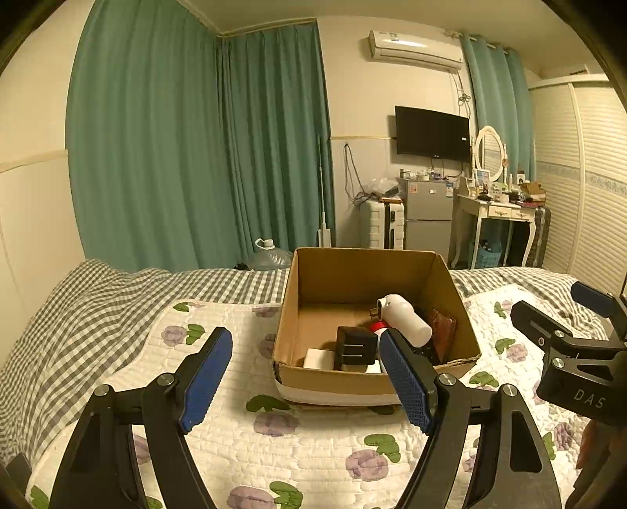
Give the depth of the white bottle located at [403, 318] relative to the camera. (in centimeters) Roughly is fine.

30

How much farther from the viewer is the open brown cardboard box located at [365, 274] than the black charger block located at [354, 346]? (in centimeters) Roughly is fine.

10

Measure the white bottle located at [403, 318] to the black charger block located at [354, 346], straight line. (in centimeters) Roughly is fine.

8

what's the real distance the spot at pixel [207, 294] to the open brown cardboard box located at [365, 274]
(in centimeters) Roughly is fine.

31

